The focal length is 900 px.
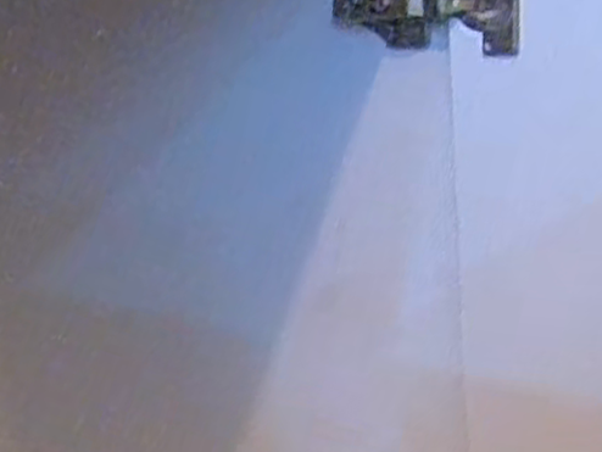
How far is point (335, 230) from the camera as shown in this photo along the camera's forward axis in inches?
25.48

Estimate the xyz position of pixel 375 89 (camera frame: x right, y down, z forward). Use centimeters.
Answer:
(4.9, -8.8, 58.3)

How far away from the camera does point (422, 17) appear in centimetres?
54.2

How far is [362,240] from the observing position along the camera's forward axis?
0.648 meters

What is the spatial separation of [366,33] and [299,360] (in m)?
0.255

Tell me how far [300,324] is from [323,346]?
0.080 feet

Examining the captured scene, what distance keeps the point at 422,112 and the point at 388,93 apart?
0.083 feet

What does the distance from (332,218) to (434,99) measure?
120mm

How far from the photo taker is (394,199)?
628 mm

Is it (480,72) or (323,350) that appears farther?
(323,350)

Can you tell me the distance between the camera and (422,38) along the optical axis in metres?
0.550

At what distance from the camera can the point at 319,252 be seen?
657 mm

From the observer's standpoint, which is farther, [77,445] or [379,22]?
[77,445]

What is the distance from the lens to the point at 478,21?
20.94 inches

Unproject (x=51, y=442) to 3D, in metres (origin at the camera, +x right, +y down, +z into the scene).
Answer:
(-0.191, 0.167, 0.689)

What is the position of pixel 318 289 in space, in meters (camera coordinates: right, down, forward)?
(0.013, 0.047, 0.667)

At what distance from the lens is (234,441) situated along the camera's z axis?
0.690 metres

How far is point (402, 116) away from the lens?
0.589 meters

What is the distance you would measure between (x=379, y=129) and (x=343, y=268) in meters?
0.114

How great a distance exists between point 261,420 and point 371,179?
210mm
